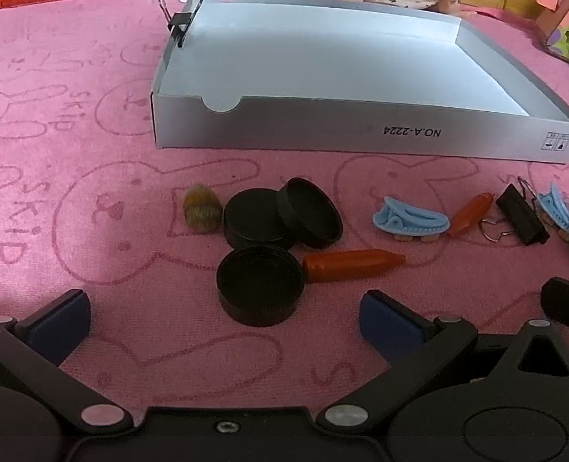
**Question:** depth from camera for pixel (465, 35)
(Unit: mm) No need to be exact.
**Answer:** Approx. 390 mm.

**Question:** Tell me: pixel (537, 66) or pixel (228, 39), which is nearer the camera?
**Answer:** Pixel (228, 39).

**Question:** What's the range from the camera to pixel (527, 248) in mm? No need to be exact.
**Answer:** Approx. 198 mm.

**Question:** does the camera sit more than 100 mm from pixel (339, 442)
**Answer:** No.

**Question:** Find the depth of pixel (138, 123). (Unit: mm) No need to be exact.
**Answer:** Approx. 242 mm.

